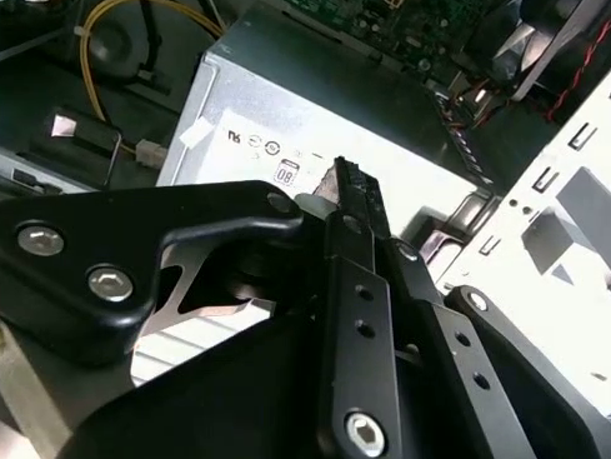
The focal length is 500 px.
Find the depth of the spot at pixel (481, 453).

6.9cm

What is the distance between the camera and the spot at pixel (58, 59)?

33.6cm

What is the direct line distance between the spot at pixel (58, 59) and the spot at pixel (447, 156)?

27.0cm

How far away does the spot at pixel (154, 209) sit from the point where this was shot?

9.5cm

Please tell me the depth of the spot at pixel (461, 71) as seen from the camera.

30.4cm

